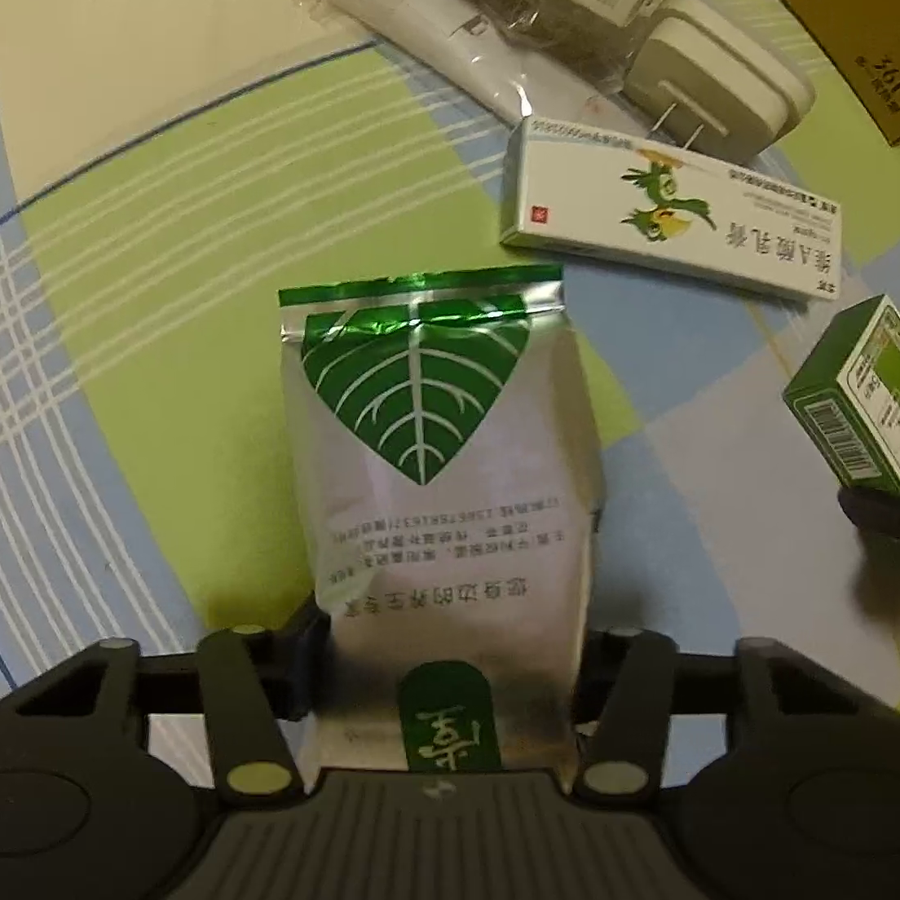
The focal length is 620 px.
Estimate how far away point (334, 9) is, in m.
0.20
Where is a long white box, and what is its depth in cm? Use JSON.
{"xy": [672, 218], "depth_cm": 17.9}
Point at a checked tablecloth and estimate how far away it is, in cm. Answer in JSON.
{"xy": [43, 280], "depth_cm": 17.3}
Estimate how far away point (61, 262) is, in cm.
17.4
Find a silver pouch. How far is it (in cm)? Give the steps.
Pixel: (443, 474)
Edge pixels: (307, 542), (599, 517)
Apparent span = √((599 − 307)² + (542 − 517)²) = 293 px
Physical span ≈ 5.3 cm
Distance = focal length × physical span / apparent span = 620 × 5.3 / 293 = 11.2 cm
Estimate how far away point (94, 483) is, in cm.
17.2
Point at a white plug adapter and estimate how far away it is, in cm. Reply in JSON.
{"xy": [712, 88], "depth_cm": 16.6}
